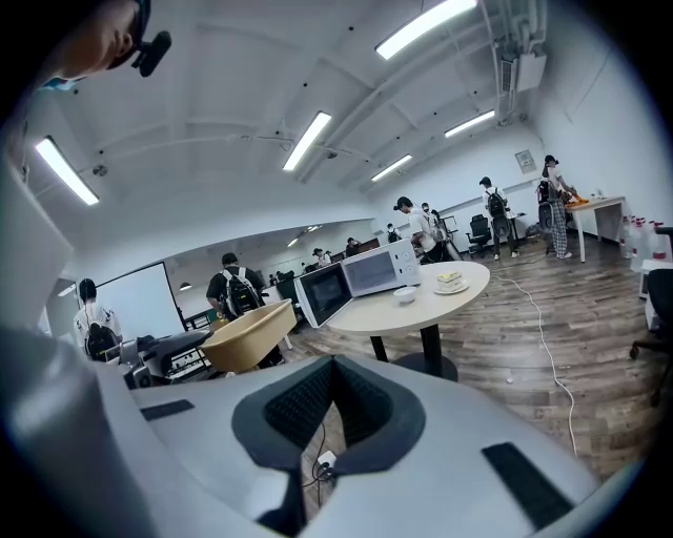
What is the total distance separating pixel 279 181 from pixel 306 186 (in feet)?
2.50

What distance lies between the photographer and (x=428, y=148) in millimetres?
3499

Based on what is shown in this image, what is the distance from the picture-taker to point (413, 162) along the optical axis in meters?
4.00

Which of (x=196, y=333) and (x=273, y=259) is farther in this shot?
(x=273, y=259)

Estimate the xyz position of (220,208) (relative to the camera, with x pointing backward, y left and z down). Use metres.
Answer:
(-2.505, 2.222, -1.217)

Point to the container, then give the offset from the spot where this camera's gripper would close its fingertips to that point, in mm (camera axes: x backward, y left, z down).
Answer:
(247, 336), offset (-82, 113, 33)

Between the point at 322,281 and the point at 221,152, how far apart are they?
10.402 feet

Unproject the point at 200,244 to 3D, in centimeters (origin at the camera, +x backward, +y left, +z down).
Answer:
(-221.2, 234.7, -48.5)

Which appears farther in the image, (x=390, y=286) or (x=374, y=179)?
(x=374, y=179)

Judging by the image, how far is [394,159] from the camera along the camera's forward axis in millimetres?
3906

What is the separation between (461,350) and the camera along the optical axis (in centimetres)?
99.5

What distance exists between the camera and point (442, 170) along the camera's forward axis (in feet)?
12.18

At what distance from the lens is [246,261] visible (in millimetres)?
4048

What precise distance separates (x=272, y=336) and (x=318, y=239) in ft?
17.34

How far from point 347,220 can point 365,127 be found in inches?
98.51

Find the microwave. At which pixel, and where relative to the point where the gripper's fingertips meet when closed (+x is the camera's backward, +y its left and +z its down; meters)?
(379, 270), offset (-0.763, -0.239, -0.064)

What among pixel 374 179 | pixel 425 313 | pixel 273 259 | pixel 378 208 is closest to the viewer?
pixel 425 313

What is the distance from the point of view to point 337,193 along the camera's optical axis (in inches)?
178.78

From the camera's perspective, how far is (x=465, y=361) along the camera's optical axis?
87.6cm
